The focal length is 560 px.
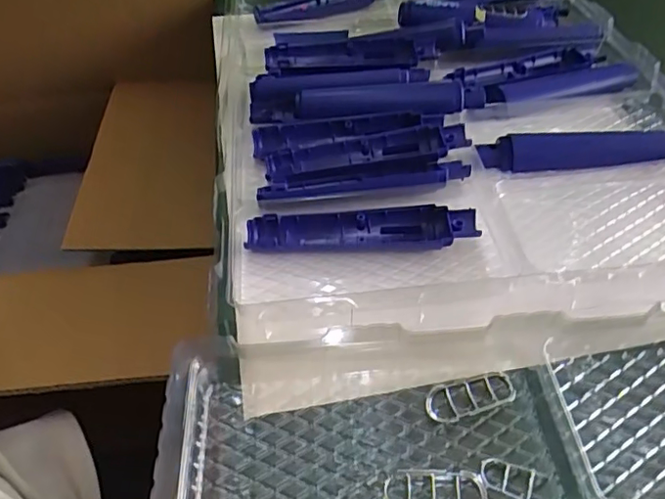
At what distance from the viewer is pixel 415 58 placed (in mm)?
546

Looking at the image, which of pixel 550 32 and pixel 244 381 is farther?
pixel 550 32

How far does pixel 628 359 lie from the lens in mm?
339

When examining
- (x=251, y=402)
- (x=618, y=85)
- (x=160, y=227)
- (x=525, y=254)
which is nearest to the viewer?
(x=251, y=402)

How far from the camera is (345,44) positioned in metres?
0.560

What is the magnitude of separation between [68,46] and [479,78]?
2.048 ft

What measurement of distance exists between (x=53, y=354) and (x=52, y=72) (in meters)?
0.533

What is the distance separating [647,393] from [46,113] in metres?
0.910

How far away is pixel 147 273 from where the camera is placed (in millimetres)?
587

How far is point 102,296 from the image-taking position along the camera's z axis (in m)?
0.568

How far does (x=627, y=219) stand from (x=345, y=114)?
242mm

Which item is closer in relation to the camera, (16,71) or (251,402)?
(251,402)

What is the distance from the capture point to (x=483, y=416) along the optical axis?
1.041ft

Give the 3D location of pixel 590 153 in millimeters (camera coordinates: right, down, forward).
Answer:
(216, -81, 468)

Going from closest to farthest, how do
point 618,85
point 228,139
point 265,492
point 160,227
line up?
point 265,492 < point 228,139 < point 618,85 < point 160,227

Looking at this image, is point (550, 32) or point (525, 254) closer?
point (525, 254)

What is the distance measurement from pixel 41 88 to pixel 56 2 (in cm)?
14.5

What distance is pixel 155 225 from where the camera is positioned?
0.928 meters

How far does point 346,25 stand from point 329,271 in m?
0.410

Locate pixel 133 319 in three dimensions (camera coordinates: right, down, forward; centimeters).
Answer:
(-19.7, 6.9, 55.3)

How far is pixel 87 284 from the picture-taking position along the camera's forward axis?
0.581 m

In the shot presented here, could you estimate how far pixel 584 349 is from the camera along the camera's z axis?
34.4cm

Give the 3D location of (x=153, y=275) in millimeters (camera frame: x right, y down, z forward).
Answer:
(-188, 27, 584)
